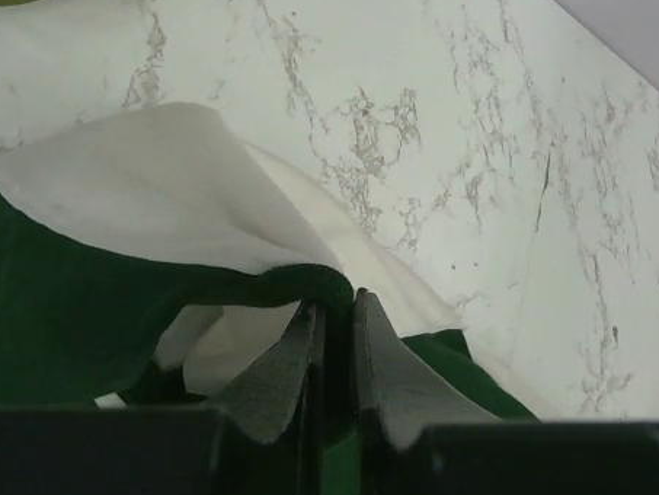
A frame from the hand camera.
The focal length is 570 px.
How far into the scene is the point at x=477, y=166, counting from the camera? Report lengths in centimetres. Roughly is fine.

47 cm

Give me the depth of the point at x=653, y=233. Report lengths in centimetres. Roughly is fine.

57 cm

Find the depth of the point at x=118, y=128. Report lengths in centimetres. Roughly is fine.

34 cm

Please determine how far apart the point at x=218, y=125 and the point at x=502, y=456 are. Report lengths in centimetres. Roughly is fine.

36 cm

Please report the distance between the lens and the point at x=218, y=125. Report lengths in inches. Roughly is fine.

15 in

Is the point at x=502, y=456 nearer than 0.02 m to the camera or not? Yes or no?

no

